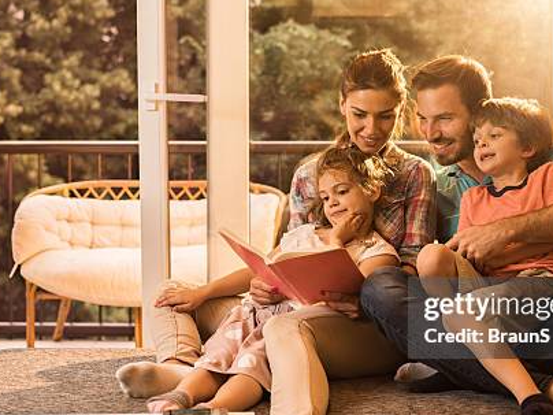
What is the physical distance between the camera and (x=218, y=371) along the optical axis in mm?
2521

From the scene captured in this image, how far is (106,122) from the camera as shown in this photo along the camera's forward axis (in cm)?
852

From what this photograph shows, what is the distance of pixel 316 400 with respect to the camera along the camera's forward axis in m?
2.25

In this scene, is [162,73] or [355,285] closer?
[355,285]

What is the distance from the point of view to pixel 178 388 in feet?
8.04

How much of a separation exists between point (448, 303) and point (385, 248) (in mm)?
344

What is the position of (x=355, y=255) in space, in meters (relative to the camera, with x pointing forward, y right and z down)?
(2.65, 0.18, 0.11)

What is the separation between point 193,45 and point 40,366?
1016 mm

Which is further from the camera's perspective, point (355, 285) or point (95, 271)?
point (95, 271)

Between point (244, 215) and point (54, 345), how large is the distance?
2428mm

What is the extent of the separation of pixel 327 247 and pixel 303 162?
26.9 inches

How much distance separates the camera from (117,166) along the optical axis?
8.77 metres

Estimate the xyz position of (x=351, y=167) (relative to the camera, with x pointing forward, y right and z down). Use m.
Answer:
(2.68, 0.17, -0.09)

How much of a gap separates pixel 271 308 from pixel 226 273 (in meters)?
0.54

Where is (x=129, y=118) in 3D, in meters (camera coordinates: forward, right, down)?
(8.53, -1.05, -0.63)

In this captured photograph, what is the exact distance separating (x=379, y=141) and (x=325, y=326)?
55cm

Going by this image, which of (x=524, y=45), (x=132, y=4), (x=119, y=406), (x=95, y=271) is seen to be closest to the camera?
(x=119, y=406)

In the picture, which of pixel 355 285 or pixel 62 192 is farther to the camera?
pixel 62 192

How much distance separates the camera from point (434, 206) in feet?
8.95

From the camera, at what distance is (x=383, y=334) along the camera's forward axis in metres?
2.50

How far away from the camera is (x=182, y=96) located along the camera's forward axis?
3314mm

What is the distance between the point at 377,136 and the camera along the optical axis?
2.82 meters

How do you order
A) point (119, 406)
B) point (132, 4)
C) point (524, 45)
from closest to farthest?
point (119, 406)
point (524, 45)
point (132, 4)
